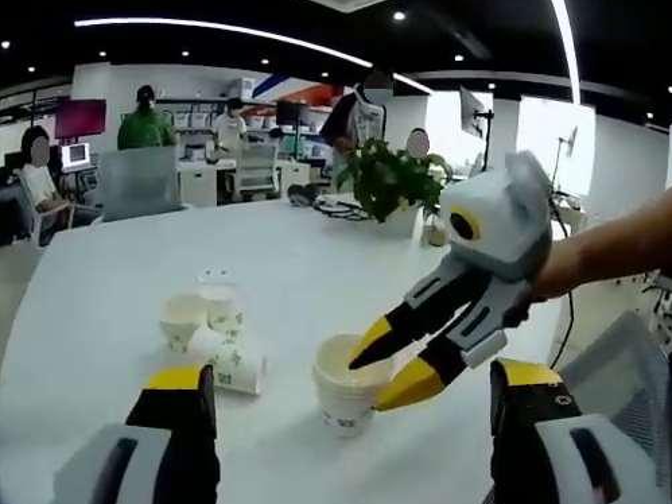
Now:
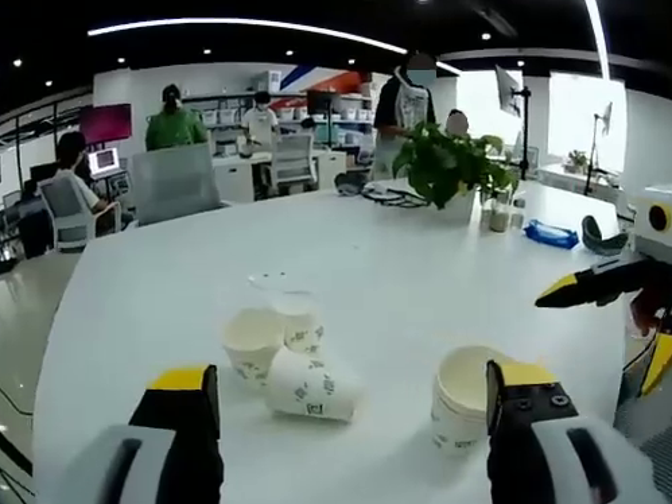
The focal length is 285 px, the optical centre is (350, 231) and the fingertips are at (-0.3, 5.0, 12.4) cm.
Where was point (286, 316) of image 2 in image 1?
[209, 300]
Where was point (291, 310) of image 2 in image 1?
[214, 296]
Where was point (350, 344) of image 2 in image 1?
[270, 334]
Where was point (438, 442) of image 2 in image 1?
[325, 419]
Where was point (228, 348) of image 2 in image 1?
[161, 323]
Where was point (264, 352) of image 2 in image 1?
[187, 328]
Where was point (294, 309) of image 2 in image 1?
[216, 295]
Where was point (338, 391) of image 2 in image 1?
[243, 364]
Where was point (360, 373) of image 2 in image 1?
[273, 358]
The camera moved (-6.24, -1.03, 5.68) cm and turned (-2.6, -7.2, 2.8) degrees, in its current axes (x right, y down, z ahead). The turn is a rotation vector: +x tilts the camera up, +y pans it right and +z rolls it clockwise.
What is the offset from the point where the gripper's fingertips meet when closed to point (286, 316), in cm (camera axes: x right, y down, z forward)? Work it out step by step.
Same point in image 1: (209, 300)
Lens distortion: too large to triangulate
Depth by eye ≈ 29.3 cm
Right of the camera ≈ -6.9 cm
Down from the camera ≈ 9.1 cm
From the fingertips = (right, down, depth) - fingertips = (-6.9, 9.1, 29.3) - (-0.3, 5.0, 12.4) = (-6.6, 4.1, 16.9) cm
Between the fingers? no
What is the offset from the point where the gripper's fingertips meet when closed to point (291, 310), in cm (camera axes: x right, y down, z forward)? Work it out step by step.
Same point in image 1: (214, 296)
Lens distortion: too large to triangulate
Depth by eye ≈ 30.0 cm
Right of the camera ≈ -6.4 cm
Down from the camera ≈ 8.6 cm
From the fingertips = (right, down, depth) - fingertips = (-6.4, 8.6, 30.0) - (-0.3, 5.0, 12.4) = (-6.1, 3.6, 17.6) cm
Between the fingers? no
